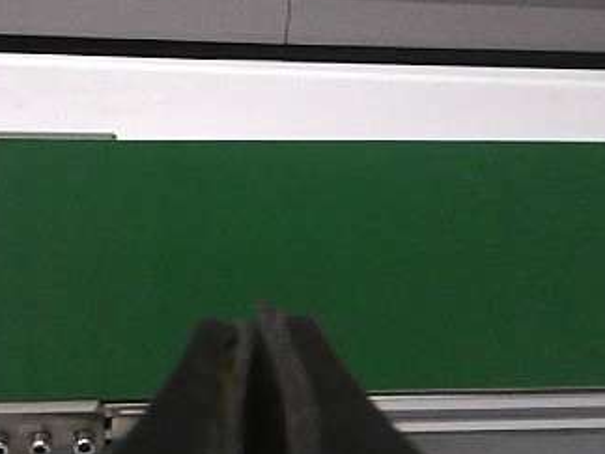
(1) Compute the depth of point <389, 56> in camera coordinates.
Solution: The depth is 636 millimetres.
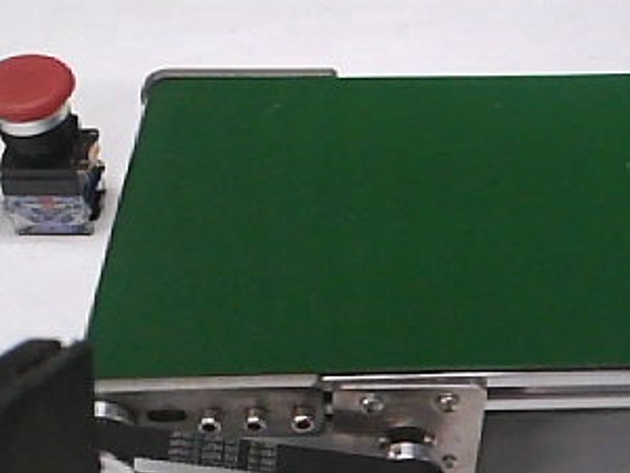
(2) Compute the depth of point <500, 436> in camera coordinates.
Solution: The depth is 386 millimetres.
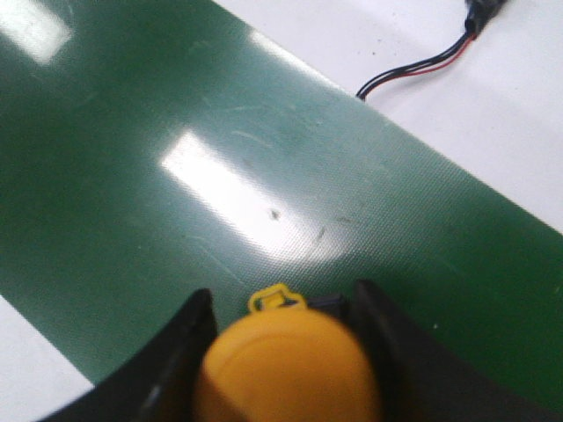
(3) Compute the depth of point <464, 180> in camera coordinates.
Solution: The depth is 160 millimetres.
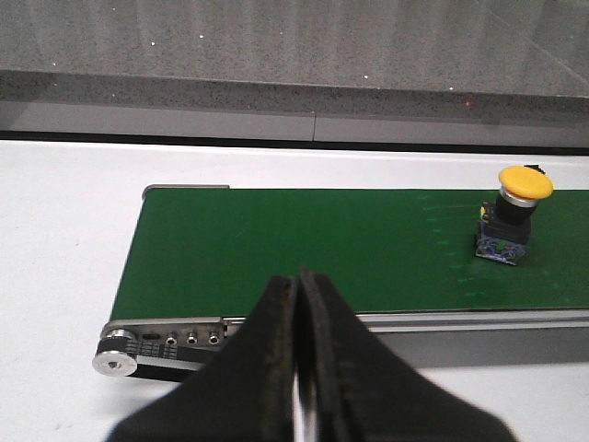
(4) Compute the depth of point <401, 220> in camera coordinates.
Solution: The depth is 410 millimetres.
